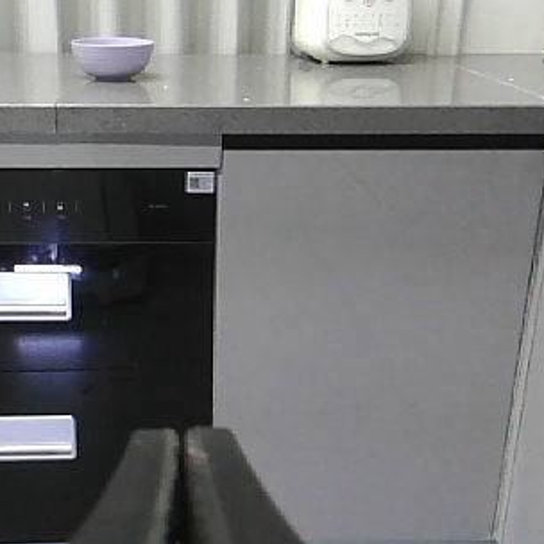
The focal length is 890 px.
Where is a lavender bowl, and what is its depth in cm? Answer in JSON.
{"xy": [106, 58], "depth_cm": 139.7}
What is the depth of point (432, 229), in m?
1.257
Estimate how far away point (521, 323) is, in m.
1.319
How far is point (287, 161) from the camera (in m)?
1.197
